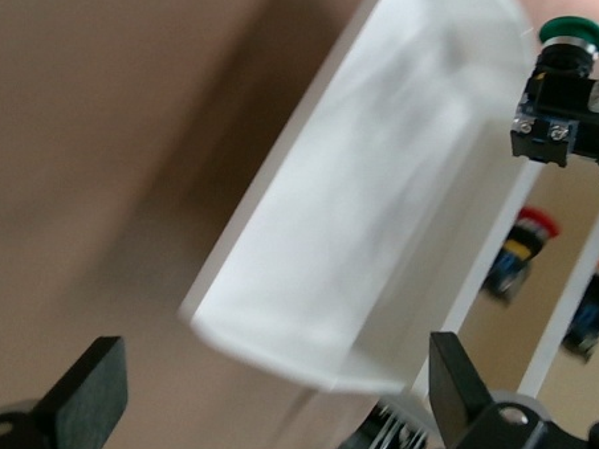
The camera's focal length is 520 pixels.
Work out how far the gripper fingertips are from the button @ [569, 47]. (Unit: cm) 28.6 centimetres.
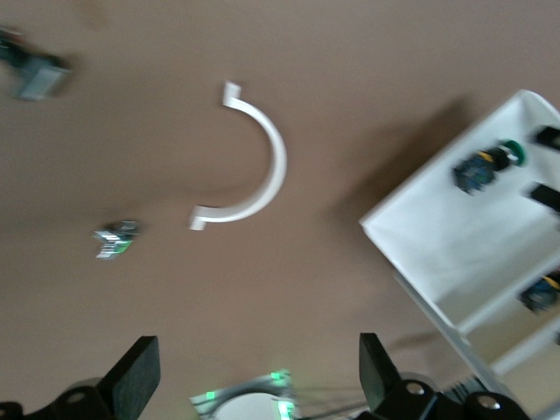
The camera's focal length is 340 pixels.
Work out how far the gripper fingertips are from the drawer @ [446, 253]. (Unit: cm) 43.4 centimetres.
